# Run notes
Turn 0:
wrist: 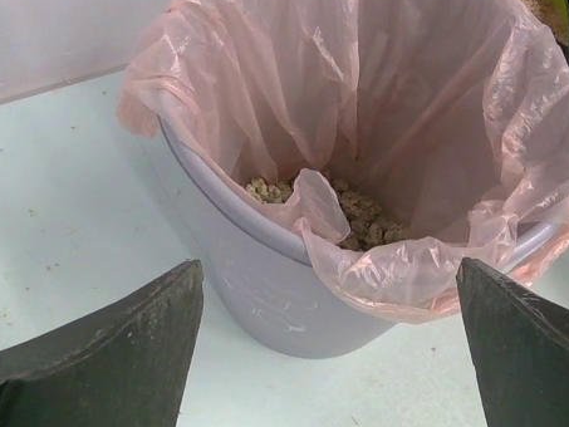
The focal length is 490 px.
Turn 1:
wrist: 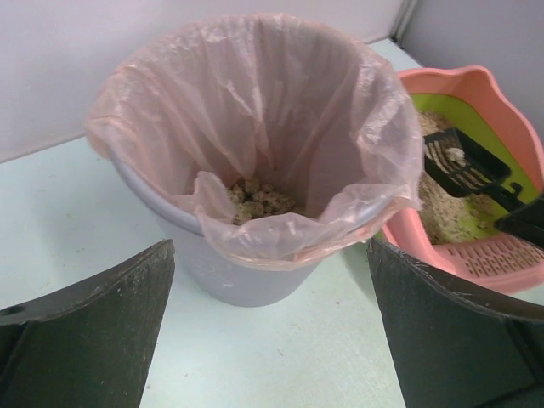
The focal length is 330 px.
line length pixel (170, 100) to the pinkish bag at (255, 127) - 11.0 centimetres
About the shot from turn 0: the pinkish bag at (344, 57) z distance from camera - 35.1 centimetres
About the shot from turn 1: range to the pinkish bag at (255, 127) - 39.1 centimetres
